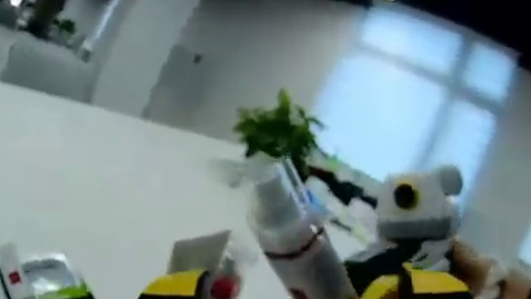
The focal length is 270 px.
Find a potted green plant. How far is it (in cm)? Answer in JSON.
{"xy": [278, 130], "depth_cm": 106.3}
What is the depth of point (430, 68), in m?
2.193
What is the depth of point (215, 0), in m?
3.098
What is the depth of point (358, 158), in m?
2.336
